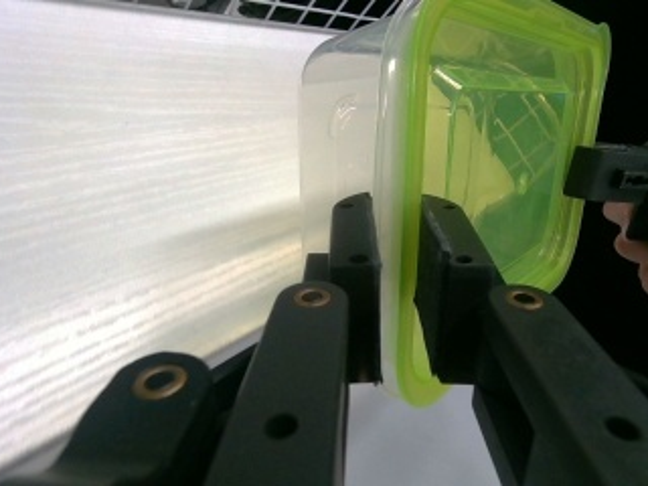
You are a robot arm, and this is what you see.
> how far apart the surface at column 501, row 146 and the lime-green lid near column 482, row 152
10 millimetres.
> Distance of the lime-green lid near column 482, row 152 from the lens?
190 millimetres.
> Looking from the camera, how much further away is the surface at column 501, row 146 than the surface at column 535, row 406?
138 millimetres.
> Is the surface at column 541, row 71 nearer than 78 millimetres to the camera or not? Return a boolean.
False
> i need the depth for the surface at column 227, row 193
416 millimetres.
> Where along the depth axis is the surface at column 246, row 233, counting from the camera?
408 millimetres.
